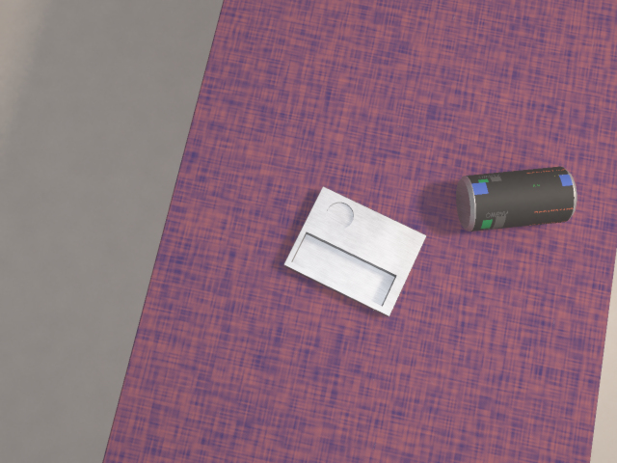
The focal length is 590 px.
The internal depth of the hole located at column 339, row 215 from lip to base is 6 mm.
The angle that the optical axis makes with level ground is 80 degrees.
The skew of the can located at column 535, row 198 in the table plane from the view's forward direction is 85 degrees.
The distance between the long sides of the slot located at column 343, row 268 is 41 mm.
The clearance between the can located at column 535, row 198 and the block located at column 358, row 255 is 45 mm.
